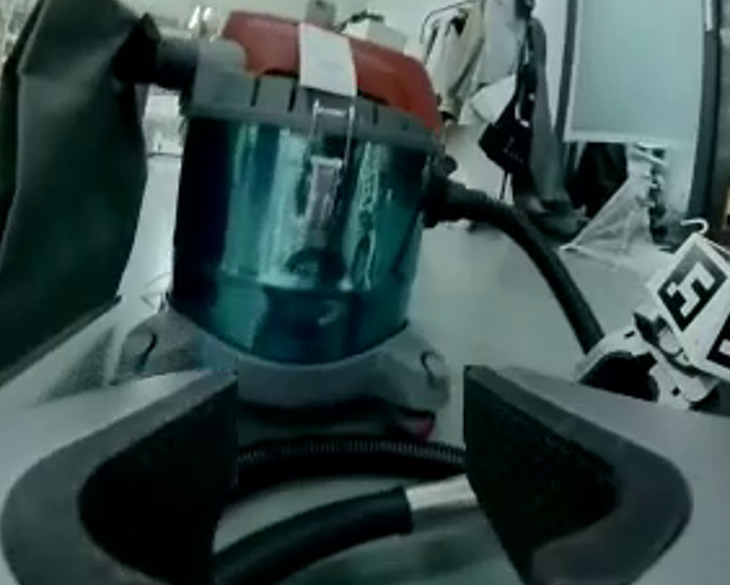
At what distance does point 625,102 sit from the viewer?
1965 mm

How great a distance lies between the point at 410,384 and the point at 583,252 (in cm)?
182.0

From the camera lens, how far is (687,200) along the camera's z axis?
5.832 feet

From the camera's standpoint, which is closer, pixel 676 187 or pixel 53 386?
pixel 53 386

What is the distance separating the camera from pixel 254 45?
307mm

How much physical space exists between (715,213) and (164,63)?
2.471 meters

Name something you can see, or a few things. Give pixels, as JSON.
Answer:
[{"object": "hose", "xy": [296, 513]}]

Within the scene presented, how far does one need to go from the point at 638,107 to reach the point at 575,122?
44.9 centimetres

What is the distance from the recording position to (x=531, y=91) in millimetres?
1950

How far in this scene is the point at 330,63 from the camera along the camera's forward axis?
30.9cm

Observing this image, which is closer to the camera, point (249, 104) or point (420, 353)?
point (249, 104)

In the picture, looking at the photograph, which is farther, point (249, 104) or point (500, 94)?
point (500, 94)

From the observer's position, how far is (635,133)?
195.6 cm

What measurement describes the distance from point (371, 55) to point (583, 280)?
1358mm

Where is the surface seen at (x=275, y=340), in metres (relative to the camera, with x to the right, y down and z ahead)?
(-0.085, 0.048, 0.381)

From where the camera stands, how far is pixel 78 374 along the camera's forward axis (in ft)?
1.416

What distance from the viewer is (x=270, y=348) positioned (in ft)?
1.255

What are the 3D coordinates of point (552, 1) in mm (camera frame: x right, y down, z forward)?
(1284, -1844, 1950)
